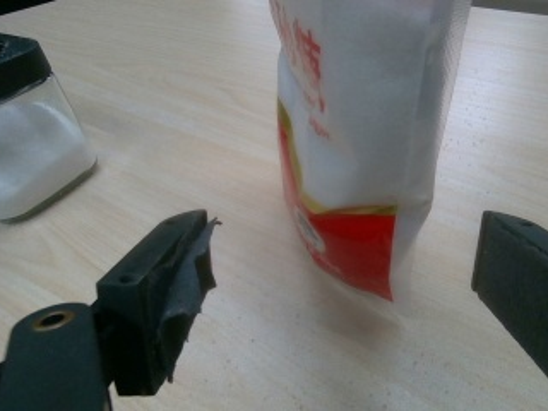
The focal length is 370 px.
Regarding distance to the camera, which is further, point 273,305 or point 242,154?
point 242,154

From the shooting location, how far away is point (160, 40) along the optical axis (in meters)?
0.440

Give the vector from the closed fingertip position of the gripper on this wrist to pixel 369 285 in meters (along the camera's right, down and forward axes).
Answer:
(0.023, 0.029, 0.051)

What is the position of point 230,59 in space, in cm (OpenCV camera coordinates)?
(-4.4, -14.9, 38.3)

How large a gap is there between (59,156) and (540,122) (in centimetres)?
32.4

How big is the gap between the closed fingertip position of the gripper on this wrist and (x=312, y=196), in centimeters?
2.7

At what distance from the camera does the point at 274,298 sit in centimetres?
17.6

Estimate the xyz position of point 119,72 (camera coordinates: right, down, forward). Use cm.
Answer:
(-15.4, -13.3, 38.5)

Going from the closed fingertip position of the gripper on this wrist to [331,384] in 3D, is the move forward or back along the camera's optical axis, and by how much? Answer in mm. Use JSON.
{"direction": "forward", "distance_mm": 33}

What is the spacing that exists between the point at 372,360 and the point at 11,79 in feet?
0.722

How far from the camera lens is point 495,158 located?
9.10 inches

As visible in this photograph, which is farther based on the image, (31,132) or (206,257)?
(31,132)

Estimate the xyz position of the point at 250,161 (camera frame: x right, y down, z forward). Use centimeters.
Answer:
(-1.5, -3.0, 25.5)

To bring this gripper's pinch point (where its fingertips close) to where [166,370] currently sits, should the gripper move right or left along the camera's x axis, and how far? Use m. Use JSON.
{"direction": "left", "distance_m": 0.039}

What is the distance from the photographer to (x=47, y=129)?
22.6cm

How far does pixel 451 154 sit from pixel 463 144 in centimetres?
1.6

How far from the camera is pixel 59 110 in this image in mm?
229

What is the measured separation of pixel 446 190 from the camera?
212 millimetres

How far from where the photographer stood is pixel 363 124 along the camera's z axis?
9.9 centimetres

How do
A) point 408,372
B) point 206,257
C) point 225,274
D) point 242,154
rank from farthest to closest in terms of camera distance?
point 242,154, point 225,274, point 408,372, point 206,257

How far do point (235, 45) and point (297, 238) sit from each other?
0.289m

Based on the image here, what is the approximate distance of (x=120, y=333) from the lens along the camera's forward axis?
0.068 m

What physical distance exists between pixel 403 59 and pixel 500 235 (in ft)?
0.154

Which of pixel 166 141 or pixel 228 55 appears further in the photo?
pixel 228 55

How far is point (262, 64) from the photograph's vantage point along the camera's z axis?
0.367 meters

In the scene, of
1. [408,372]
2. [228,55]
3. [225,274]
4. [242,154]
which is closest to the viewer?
[408,372]

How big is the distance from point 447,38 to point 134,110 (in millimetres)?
295
